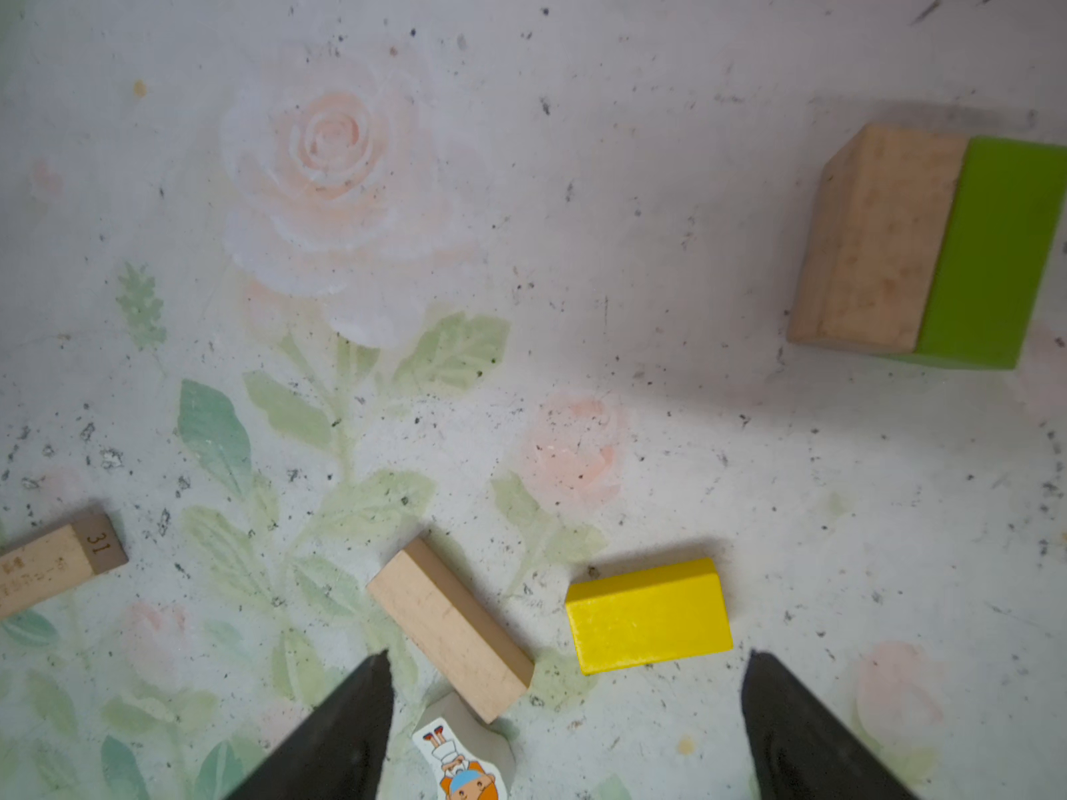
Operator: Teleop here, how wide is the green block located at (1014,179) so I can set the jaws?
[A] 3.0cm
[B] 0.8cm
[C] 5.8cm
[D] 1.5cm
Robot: A
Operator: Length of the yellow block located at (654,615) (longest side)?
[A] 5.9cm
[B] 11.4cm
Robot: A
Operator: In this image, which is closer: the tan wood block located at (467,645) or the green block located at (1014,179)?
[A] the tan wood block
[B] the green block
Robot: B
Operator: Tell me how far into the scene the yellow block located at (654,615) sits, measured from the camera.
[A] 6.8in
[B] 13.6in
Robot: A
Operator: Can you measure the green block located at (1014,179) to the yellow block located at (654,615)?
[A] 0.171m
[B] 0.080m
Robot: A
